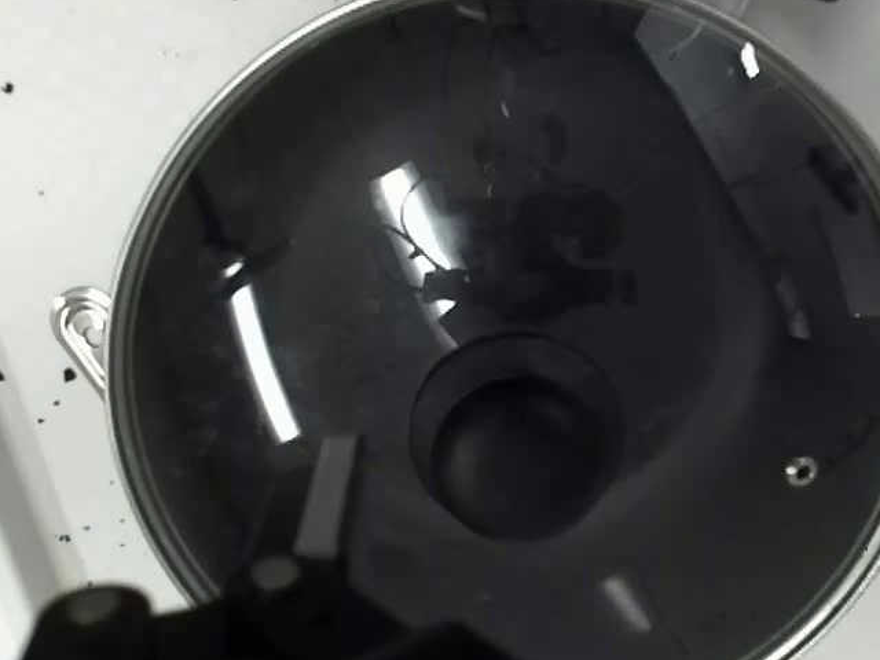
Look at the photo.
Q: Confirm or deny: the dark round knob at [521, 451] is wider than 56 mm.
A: No
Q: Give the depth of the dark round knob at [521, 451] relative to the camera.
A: 251 mm
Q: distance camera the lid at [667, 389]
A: 396 mm
